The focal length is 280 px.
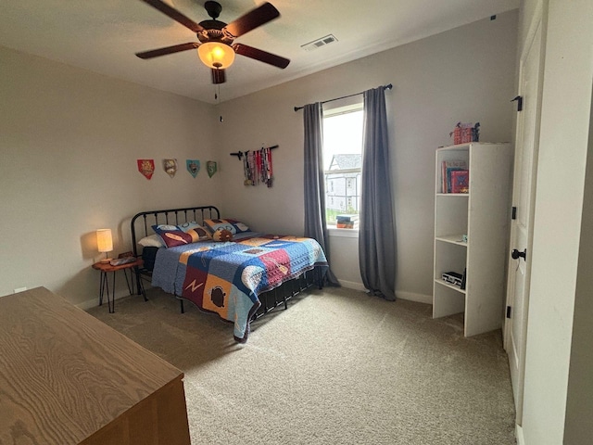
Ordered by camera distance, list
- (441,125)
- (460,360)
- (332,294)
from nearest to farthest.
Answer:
(460,360) < (441,125) < (332,294)

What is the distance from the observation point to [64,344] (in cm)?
83

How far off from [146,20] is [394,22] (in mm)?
2099

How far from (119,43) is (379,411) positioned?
3617 millimetres

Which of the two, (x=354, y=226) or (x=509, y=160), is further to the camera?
(x=354, y=226)

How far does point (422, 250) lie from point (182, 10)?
3.04 meters

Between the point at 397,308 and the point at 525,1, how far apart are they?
2.64 meters

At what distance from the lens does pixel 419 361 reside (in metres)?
2.00

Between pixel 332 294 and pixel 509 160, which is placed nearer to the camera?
pixel 509 160

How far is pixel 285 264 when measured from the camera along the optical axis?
2770mm

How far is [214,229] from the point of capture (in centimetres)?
382

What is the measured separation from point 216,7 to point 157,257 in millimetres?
2463

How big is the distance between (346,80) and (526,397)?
3119 millimetres

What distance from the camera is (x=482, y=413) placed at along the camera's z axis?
1533 mm

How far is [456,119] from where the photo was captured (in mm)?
2602

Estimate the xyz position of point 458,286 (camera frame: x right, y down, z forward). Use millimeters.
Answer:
(1399, 549, 2400)

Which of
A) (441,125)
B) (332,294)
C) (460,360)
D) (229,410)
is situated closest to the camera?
(229,410)

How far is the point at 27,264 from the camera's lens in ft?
9.11

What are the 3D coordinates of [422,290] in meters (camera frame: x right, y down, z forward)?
(1.35, 0.73, 2.96)

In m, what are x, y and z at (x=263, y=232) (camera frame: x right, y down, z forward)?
(-0.49, 0.15, 4.17)

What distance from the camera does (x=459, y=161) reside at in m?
2.49

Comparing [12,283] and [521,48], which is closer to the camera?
[521,48]

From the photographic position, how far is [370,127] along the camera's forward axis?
2.97 m
